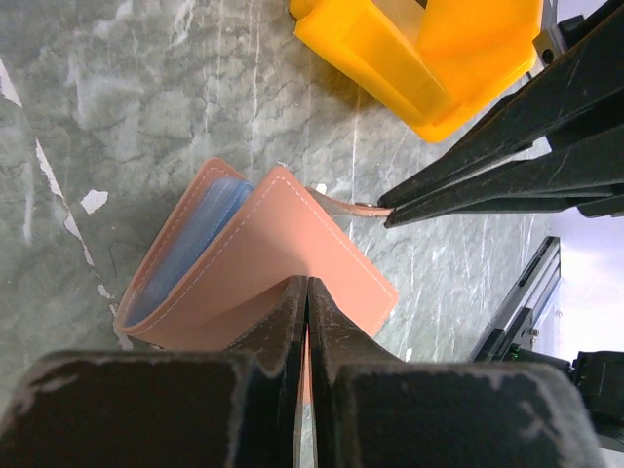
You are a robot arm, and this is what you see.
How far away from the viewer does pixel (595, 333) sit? 66.5cm
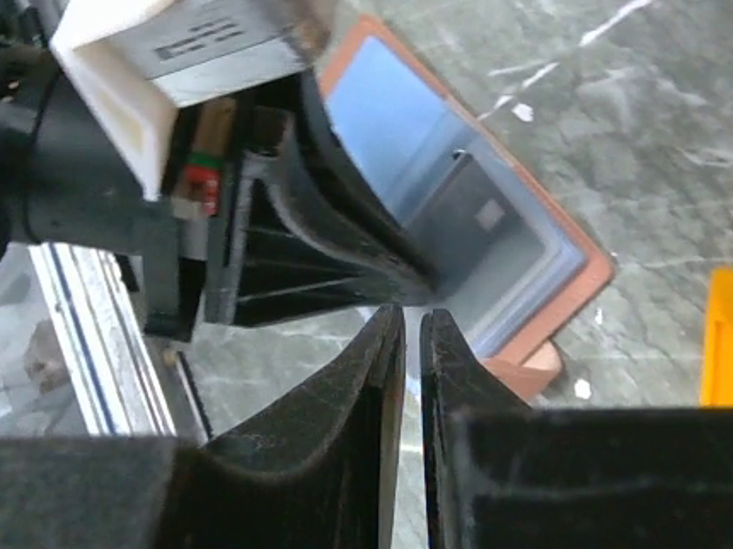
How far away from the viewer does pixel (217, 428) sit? 40.1cm
